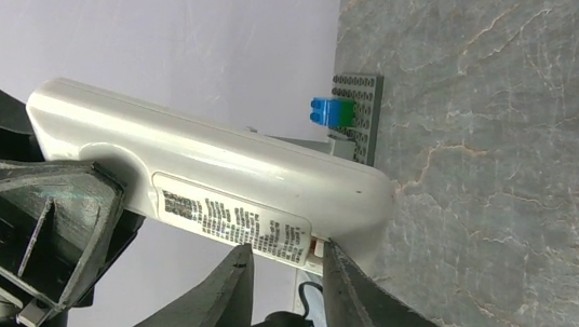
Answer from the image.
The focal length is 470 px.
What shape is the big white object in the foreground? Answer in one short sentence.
It is long and narrow with rounded ends.
what is distance of the spot near <214, 173> to the camera
Give it in cm.
The spot near <214, 173> sits about 15.1cm away.
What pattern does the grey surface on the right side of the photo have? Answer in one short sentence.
It has a mottled grey pattern with thin, pale brownish veins running through it.
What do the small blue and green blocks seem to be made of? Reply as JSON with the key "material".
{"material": "plastic"}
Guess how far the surface at <353, 286> is from the lens. Give it in cm.
Approximately 10.2cm.
From where this photo was taken, how far away is the surface at <352, 8>, in cm?
Approximately 61.8cm.
The surface at <440, 304> closer than 80cm to the lens?
Yes.
